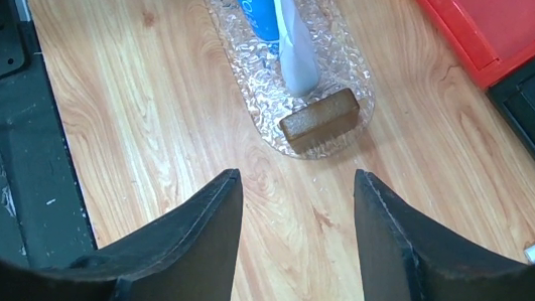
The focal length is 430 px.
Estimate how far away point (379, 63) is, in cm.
40.8
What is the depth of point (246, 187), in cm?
39.7
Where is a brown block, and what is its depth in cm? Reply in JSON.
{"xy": [324, 120], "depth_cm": 31.8}
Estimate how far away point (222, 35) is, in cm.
42.3
